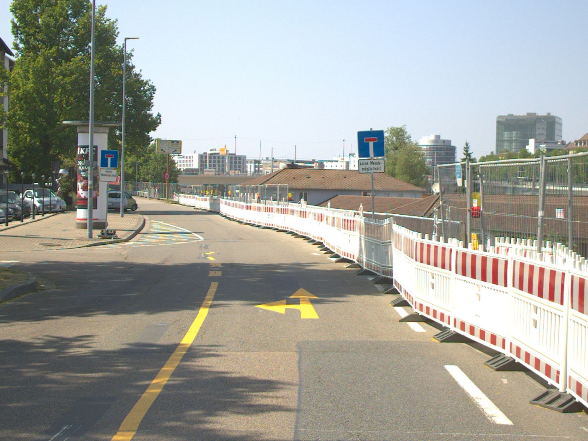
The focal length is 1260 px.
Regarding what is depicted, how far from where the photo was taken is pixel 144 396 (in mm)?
9911

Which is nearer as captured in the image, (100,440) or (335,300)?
(100,440)

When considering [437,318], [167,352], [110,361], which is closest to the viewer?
[110,361]

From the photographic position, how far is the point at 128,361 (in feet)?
40.0

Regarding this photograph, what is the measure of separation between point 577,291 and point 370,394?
186 cm

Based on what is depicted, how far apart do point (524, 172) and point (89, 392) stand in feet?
19.1

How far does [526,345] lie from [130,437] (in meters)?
4.37

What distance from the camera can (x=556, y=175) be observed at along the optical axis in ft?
41.2

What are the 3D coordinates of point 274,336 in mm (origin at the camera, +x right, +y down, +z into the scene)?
(-218, 1308, 14274)

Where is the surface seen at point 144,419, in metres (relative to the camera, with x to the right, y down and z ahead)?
(-1.04, 1.39, 8.83)

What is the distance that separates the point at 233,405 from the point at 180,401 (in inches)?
17.4

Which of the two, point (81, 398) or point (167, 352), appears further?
point (167, 352)

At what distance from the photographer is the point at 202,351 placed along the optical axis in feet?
42.4

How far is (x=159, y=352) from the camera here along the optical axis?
42.2 ft

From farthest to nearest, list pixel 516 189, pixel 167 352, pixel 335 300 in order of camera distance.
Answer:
1. pixel 335 300
2. pixel 516 189
3. pixel 167 352

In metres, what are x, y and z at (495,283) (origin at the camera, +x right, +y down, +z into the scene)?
(1.98, 0.61, 12.40)

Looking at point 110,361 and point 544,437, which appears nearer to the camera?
point 544,437

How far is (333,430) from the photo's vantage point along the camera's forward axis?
837 centimetres

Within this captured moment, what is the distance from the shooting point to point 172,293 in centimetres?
2017

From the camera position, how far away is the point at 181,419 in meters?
8.80

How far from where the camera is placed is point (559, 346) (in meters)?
9.93

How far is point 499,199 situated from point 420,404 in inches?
237

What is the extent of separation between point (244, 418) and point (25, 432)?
151 centimetres
